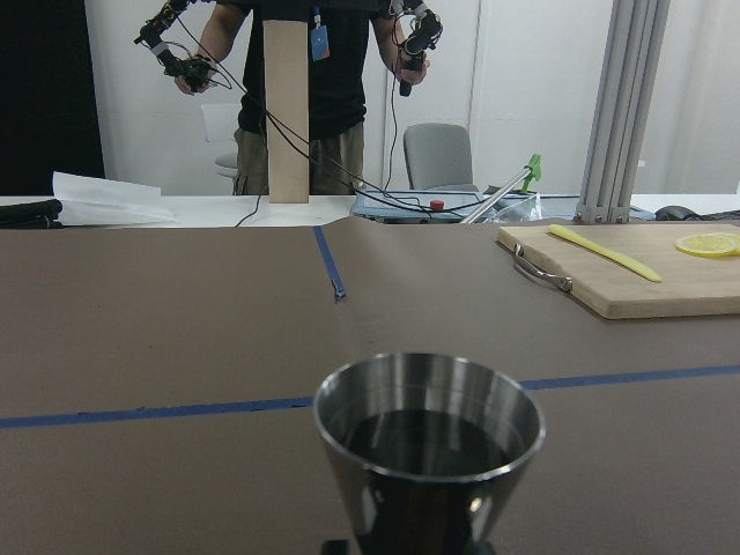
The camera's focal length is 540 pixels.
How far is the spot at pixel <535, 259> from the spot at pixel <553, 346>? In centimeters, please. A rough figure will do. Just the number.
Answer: 19
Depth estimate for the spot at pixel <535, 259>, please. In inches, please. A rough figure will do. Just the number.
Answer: 22
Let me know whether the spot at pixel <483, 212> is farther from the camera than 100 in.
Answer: Nope
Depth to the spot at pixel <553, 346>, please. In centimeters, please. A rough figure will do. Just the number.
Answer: 40
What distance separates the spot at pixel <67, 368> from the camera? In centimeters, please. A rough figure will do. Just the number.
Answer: 35
